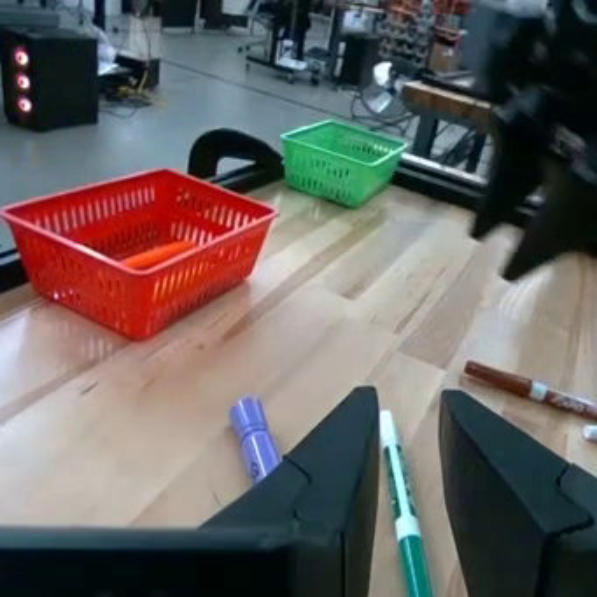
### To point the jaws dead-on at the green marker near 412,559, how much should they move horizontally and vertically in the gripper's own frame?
0.9 cm to the right, 12.6 cm down

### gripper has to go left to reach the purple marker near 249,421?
yes

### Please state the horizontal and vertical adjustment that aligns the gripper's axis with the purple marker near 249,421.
7.2 cm to the left, 9.3 cm down

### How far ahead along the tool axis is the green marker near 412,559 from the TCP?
9.9 cm

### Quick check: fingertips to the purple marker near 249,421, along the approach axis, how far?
16.0 cm

